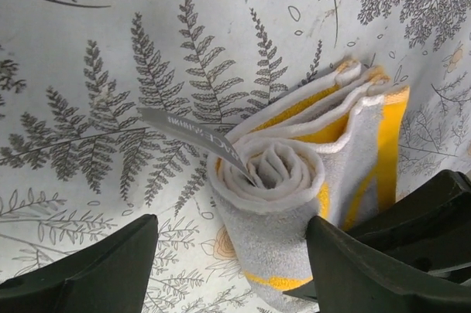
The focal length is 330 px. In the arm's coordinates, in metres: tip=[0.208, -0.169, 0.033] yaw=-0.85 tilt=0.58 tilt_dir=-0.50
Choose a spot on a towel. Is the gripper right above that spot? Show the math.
Towel: pixel (316, 144)
Where the gripper would land: (227, 216)
Gap right in the picture ≈ 0.053 m
Gap up in the picture ≈ 0.020 m
Picture right, in the arm's axes = (cos(yaw), sin(yaw)) = (cos(-0.85), sin(-0.85)) = (0.660, -0.751)
Picture up, in the arm's axes = (-sin(yaw), cos(yaw)) = (0.751, 0.660)
Move = gap right × picture right + gap up × picture up = 0.053 × (0.660, -0.751) + 0.020 × (0.751, 0.660) = (0.050, -0.027) m
Target = tip + move = (0.208, -0.169) + (0.050, -0.027) = (0.258, -0.196) m
Length of the move = √(0.050² + (-0.027)²) = 0.057 m
Lined up (within 0.02 m)? 0.057 ≥ 0.02, so no
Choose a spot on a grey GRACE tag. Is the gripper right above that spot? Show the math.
Grey GRACE tag: pixel (186, 130)
Where the gripper would land: (227, 216)
Gap right in the picture ≈ -0.010 m
Gap up in the picture ≈ 0.040 m
Picture right, in the arm's axes = (cos(yaw), sin(yaw)) = (cos(-0.85), sin(-0.85)) = (0.660, -0.751)
Picture up, in the arm's axes = (-sin(yaw), cos(yaw)) = (0.751, 0.660)
Move = gap right × picture right + gap up × picture up = -0.010 × (0.660, -0.751) + 0.040 × (0.751, 0.660) = (0.023, 0.034) m
Target = tip + move = (0.208, -0.169) + (0.023, 0.034) = (0.231, -0.135) m
Length of the move = √(0.023² + 0.034²) = 0.041 m
Lined up (within 0.02 m)? 0.041 ≥ 0.02, so no
